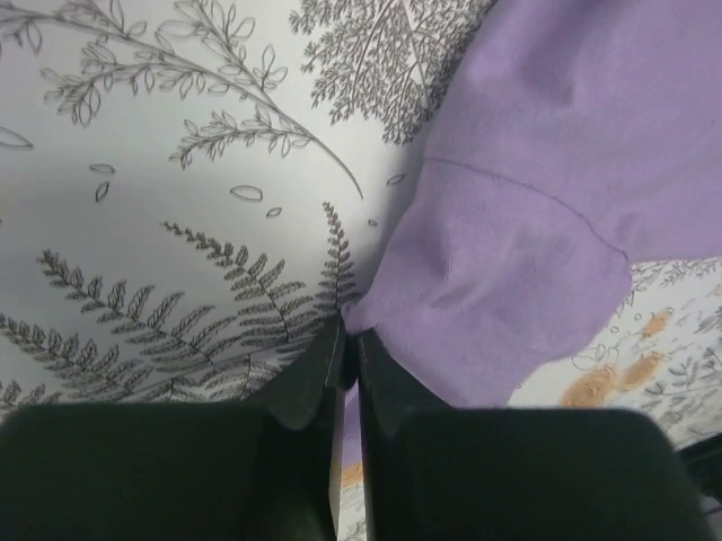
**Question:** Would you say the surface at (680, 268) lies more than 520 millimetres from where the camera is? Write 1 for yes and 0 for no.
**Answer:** 0

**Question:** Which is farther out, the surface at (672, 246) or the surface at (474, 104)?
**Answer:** the surface at (672, 246)

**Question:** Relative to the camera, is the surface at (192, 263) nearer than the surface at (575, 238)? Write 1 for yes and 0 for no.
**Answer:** 1

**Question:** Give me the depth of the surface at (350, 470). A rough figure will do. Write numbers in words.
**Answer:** one hundred ninety-five millimetres

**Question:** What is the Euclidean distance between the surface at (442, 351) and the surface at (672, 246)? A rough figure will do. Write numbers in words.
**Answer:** one hundred twenty-four millimetres

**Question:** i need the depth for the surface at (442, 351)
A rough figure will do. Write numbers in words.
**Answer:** one hundred fifty-six millimetres

